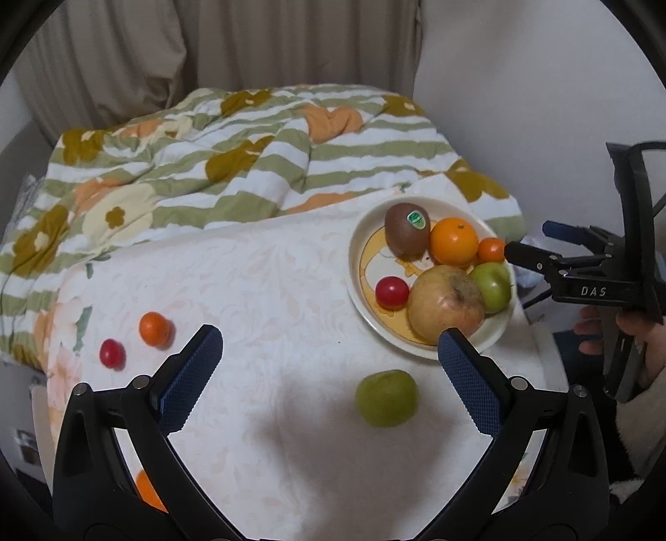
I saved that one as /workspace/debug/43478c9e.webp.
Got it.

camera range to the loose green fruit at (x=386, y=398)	6.5 inches
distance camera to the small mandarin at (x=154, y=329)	7.8 inches
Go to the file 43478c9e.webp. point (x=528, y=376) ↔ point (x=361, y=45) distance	56.2 inches
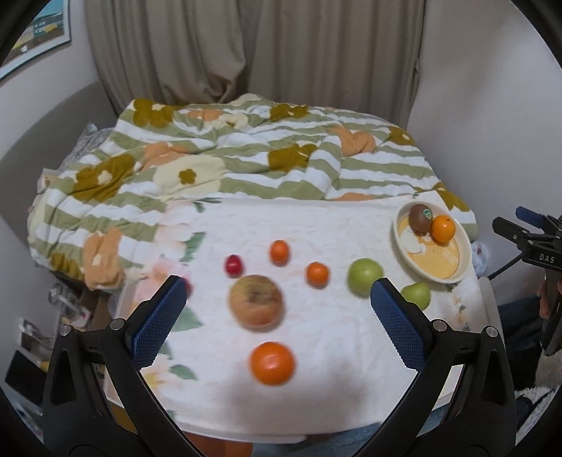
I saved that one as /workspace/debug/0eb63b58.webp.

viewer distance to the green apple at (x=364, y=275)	11.5 inches
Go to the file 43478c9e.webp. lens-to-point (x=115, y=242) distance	19.6 inches
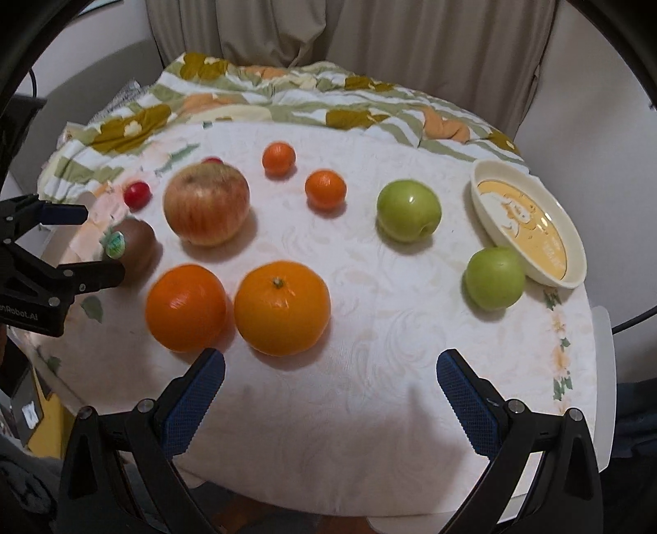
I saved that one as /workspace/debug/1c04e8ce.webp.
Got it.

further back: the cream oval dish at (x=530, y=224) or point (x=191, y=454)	the cream oval dish at (x=530, y=224)
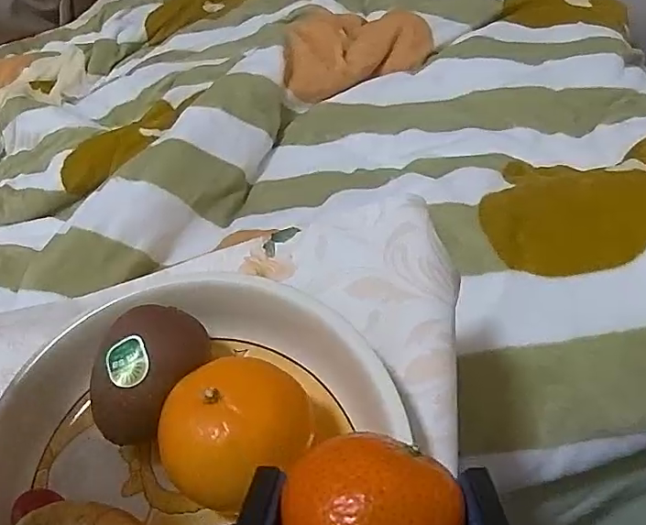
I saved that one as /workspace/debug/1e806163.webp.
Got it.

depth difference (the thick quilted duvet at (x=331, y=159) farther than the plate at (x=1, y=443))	16.7 inches
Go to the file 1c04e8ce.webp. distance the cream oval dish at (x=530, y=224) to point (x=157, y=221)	17.2 inches
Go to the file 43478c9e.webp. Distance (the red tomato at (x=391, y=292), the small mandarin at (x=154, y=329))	9.2 inches
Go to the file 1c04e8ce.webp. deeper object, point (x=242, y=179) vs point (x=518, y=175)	point (x=518, y=175)
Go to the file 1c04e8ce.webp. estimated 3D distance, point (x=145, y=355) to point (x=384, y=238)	8.6 inches
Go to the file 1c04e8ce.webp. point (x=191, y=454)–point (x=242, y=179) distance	7.9 inches
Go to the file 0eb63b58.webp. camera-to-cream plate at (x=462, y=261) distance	12.9 inches
